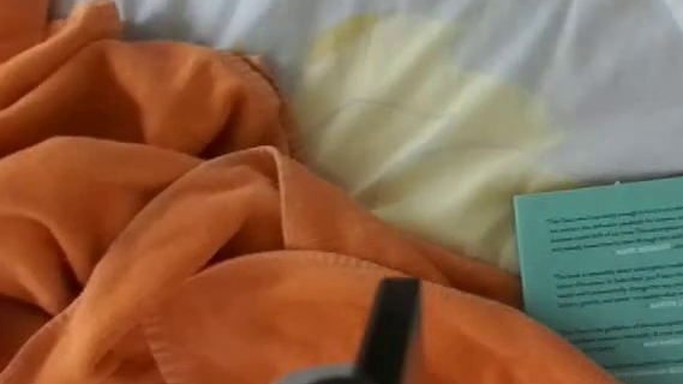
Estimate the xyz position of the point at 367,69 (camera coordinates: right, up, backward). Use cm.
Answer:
(1.8, 7.7, -55.8)

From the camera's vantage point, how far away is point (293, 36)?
573mm

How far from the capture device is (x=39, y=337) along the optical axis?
0.597 m

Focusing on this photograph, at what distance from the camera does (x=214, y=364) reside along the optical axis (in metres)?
0.607

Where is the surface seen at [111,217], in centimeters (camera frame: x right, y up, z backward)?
(-14.2, -1.7, -58.4)

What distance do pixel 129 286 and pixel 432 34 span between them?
0.805 ft

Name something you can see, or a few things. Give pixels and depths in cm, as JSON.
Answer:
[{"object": "towel", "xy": [97, 197], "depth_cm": 57.7}, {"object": "green book", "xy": [672, 282], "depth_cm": 48.6}]

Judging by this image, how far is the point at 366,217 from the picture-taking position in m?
0.548

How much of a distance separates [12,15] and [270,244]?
22.9 cm

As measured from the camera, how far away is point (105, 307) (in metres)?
0.579

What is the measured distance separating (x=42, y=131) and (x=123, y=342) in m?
0.148

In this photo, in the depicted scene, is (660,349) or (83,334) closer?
(660,349)

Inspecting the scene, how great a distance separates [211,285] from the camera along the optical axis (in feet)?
1.918

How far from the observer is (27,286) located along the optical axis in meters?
0.608

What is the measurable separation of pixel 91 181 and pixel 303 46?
0.154 metres

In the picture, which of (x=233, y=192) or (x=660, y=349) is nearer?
(x=660, y=349)

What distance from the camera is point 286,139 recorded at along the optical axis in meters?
0.574
